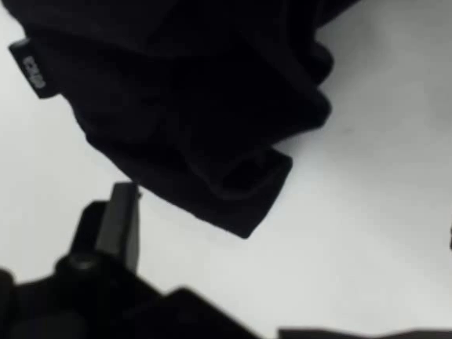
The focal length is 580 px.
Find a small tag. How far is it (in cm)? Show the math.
Position in the image: (30, 65)
Opposite edges: (18, 41), (48, 97)
Apparent span = √((48 - 18)² + (97 - 41)²) = 64 px
Actual span ≈ 2.3 cm
Distance = focal length · actual span / apparent span = 580 · 2.3 / 64 = 20.8 cm
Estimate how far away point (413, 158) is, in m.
0.216
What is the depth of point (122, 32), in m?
0.148
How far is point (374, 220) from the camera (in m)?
0.227
